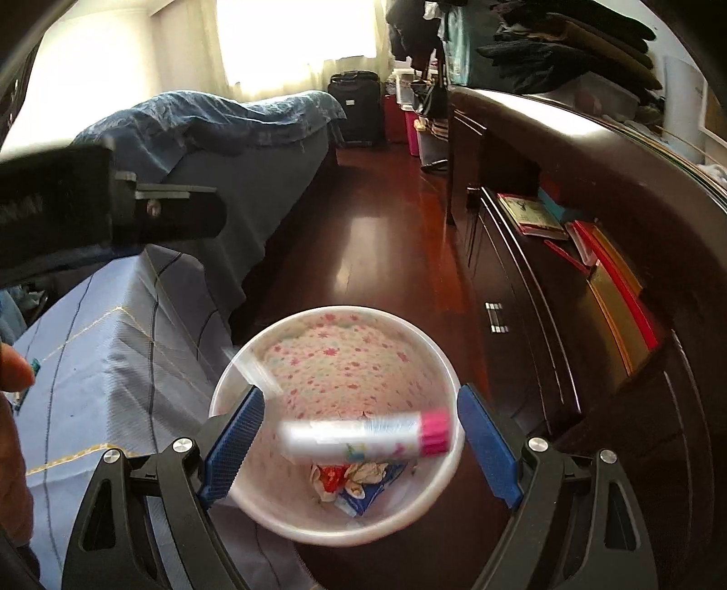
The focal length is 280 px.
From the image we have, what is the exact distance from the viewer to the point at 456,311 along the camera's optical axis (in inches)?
32.11

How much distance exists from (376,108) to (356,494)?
2542mm

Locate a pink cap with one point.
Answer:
(435, 433)

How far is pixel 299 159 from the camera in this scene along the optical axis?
1.073m

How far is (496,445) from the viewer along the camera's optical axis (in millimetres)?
73

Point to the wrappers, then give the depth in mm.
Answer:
(355,481), 349 mm

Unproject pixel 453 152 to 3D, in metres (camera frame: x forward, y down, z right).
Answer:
(0.883, -0.604, 0.356)

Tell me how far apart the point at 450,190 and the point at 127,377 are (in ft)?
3.844

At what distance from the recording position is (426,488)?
0.523 ft

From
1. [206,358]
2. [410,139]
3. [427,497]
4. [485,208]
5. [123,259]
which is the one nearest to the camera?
[427,497]

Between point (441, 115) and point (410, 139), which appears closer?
point (441, 115)

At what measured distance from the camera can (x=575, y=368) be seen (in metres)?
0.263

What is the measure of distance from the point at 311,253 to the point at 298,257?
55mm

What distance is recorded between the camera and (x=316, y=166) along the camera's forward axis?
130.0 cm

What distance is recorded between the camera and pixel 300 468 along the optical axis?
363mm

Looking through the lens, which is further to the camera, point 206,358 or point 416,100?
point 416,100

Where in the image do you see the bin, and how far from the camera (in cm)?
(336, 358), 32.9 cm

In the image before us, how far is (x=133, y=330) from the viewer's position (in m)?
0.213

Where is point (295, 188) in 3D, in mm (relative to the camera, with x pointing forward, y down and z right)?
(1069, -523, -269)

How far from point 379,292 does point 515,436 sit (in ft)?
2.759
